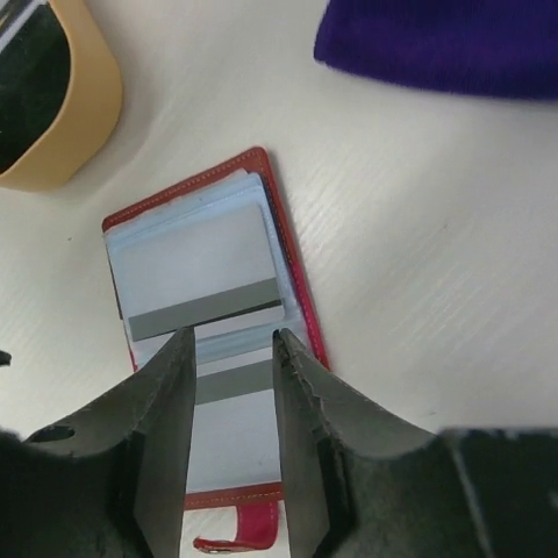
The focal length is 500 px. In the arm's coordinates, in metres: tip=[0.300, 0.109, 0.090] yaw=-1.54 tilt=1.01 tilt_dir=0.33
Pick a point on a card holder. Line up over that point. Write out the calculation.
Card holder: pixel (208, 273)
Spot straight below the gripper: (316, 326)
Offset right in the picture: about -0.050 m
Offset up in the picture: about 0.026 m
Picture right, in the arm's axes = (cos(yaw), sin(yaw)) = (cos(-1.54), sin(-1.54)) = (0.031, -1.000)
Picture up, in the arm's axes = (-sin(yaw), cos(yaw)) = (1.000, 0.031)
Move = offset right * picture right + offset up * picture up = -0.050 * (0.031, -1.000) + 0.026 * (1.000, 0.031) = (0.024, 0.051) m
Goal = tip + move = (0.300, 0.109) + (0.024, 0.051) = (0.324, 0.160) m
Length of the move = sqrt(0.024^2 + 0.051^2) = 0.056 m
Lined up to begin with (within 0.02 m)? 0.056 >= 0.02, so no
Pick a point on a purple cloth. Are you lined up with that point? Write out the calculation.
Purple cloth: pixel (522, 49)
Spot straight below the gripper: (316, 326)
Offset right in the picture: about 0.083 m
Offset up in the picture: about 0.103 m
Picture right, in the arm's axes = (cos(yaw), sin(yaw)) = (cos(-1.54), sin(-1.54)) = (0.031, -1.000)
Picture up, in the arm's axes = (-sin(yaw), cos(yaw)) = (1.000, 0.031)
Move = offset right * picture right + offset up * picture up = 0.083 * (0.031, -1.000) + 0.103 * (1.000, 0.031) = (0.106, -0.080) m
Goal = tip + move = (0.300, 0.109) + (0.106, -0.080) = (0.406, 0.029) m
Length of the move = sqrt(0.106^2 + (-0.080)^2) = 0.133 m
Lined up (within 0.02 m)? 0.133 >= 0.02, so no
